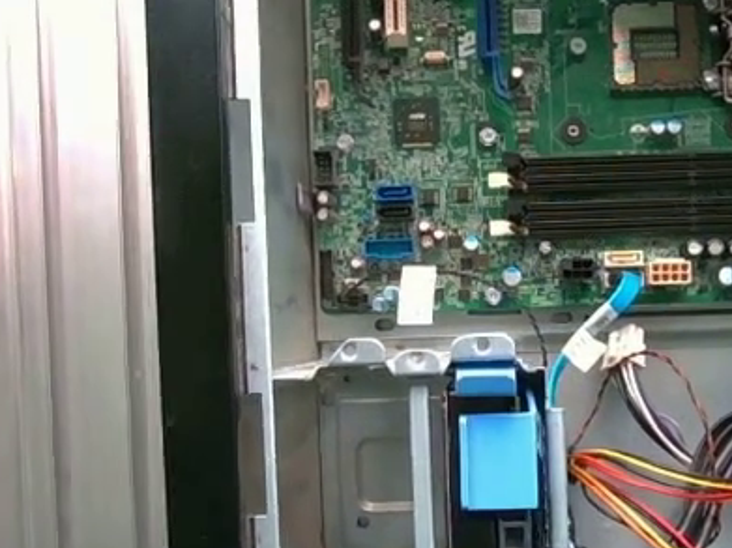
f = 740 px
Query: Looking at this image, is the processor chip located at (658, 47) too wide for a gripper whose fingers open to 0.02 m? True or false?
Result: true
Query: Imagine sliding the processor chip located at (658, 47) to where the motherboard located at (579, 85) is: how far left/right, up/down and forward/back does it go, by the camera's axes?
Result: 0.036 m left, 0.017 m down, 0.002 m forward
